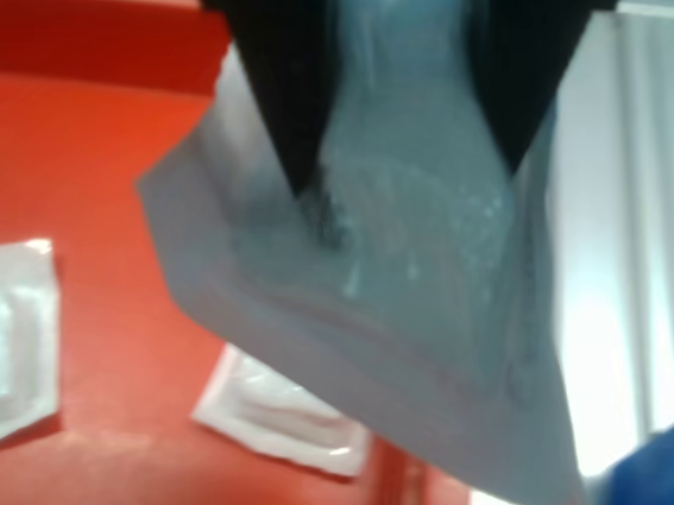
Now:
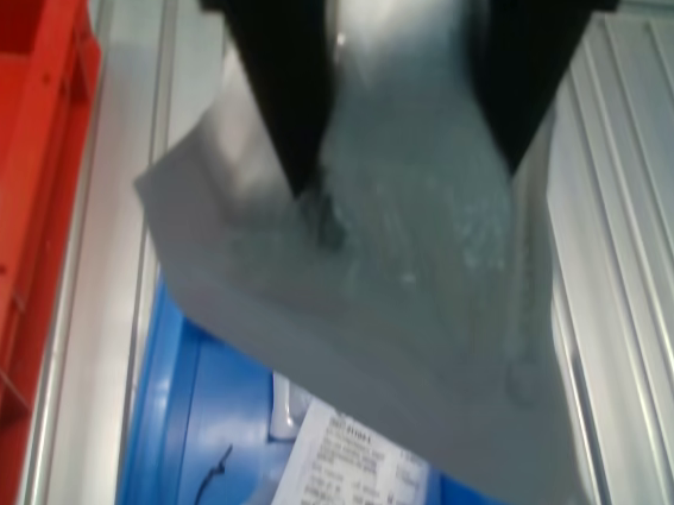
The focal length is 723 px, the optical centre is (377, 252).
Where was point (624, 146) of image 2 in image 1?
out of view
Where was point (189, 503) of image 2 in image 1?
out of view
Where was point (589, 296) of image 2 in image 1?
out of view
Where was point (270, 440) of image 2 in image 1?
out of view
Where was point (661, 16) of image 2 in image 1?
out of view
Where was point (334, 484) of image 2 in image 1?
out of view
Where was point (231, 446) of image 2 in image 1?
out of view
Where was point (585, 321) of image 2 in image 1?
out of view
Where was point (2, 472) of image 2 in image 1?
out of view
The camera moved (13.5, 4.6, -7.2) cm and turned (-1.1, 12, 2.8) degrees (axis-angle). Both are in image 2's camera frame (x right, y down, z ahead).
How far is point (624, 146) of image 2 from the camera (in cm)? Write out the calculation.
In image 1: out of view, so can't triangulate
Estimated depth: about 51.3 cm
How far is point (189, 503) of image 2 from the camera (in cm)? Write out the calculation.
In image 1: out of view, so can't triangulate
Estimated depth: about 34.0 cm
